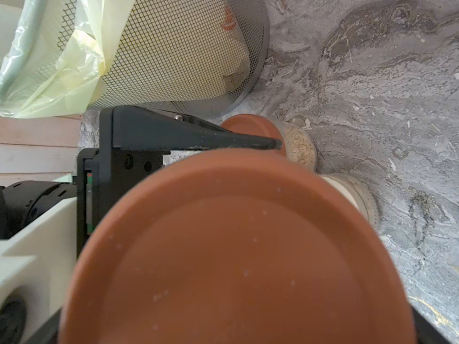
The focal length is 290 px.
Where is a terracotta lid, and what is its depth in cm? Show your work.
Position in the image: (235, 289)
Edges: (74, 272), (397, 272)
Size in the image = 397 - 74 = 323 px
Actual size ≈ 7.1 cm
Distance from the camera = focal length × actual size / size in the image = 290 × 7.1 / 323 = 6.4 cm
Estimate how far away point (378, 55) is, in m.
0.325
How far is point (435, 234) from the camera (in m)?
0.282
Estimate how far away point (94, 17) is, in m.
0.193
